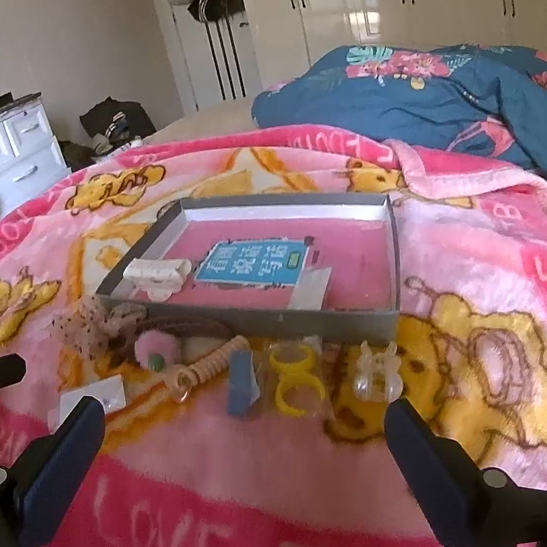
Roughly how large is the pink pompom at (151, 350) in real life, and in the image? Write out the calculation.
True size: about 4.1 cm
Edges: (134, 350), (181, 350)
Apparent size = 181 - 134 = 47 px
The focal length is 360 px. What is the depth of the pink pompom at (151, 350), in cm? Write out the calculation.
Depth = focal length * true size / apparent size = 360 * 4.1 / 47 = 31.4 cm
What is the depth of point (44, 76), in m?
1.618
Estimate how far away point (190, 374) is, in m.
0.276
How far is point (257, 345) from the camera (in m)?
0.316
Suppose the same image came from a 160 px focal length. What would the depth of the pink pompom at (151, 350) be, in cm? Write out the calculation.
Depth = focal length * true size / apparent size = 160 * 4.1 / 47 = 14.0 cm
